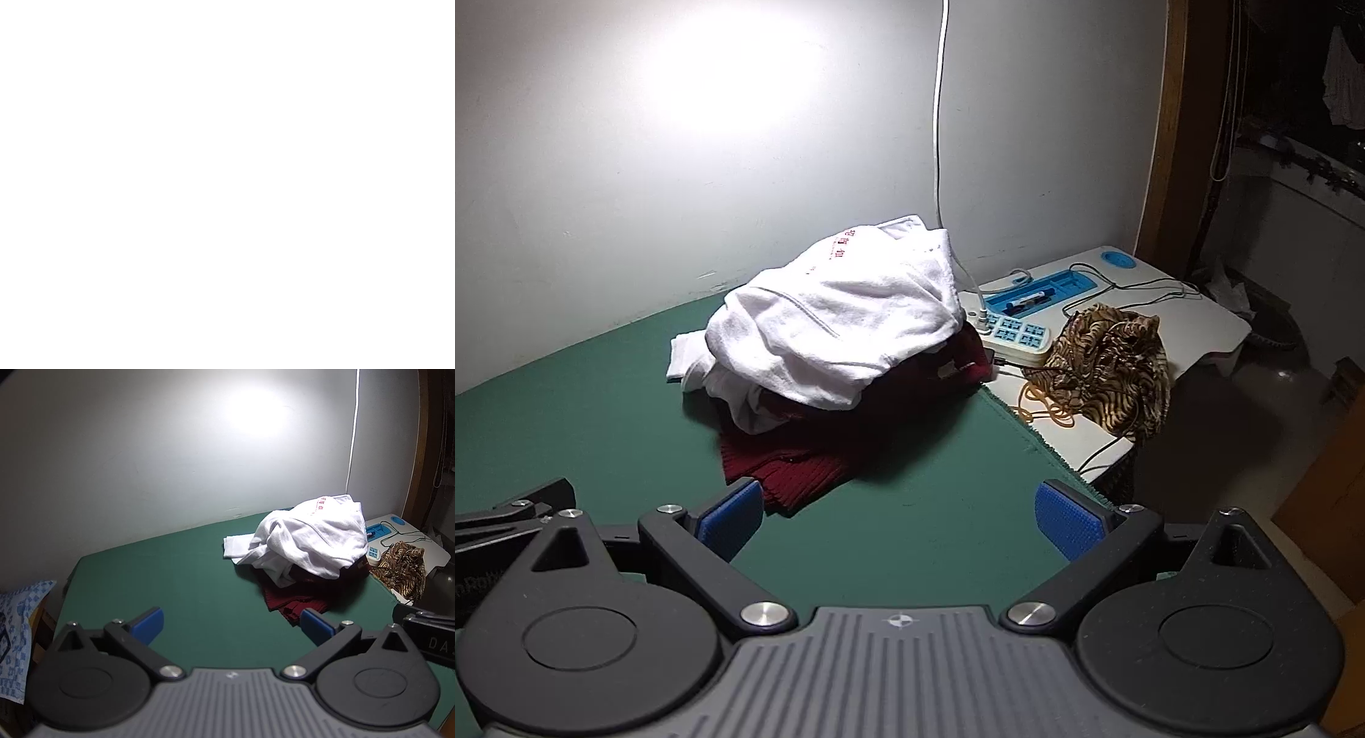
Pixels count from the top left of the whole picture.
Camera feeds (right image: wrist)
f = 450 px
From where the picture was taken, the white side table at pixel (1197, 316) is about 34 inches away.
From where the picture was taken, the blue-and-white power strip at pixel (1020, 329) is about 30 inches away.
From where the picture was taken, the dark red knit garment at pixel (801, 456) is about 16 inches away.
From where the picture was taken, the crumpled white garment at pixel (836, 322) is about 16 inches away.
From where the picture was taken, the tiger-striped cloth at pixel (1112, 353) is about 26 inches away.
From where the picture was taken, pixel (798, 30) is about 20 inches away.
